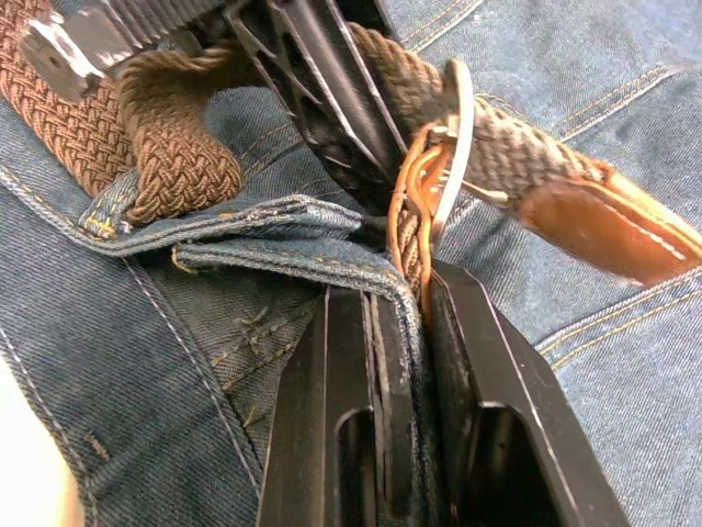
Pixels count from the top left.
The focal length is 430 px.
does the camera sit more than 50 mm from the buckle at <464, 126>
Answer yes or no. Yes.
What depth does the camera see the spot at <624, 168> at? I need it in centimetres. The estimated depth of the spot at <624, 168> from the camera is 15.6 cm.
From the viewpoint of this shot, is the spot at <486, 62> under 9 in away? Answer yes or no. Yes.
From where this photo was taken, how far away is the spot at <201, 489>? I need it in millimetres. The camera sees the spot at <201, 489> at a depth of 88 mm.
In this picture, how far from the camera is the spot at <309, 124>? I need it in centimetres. From where the picture was taken, the spot at <309, 124> is about 9.3 cm away.
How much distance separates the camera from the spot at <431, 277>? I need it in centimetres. The camera is separated from the spot at <431, 277> by 7.8 cm.
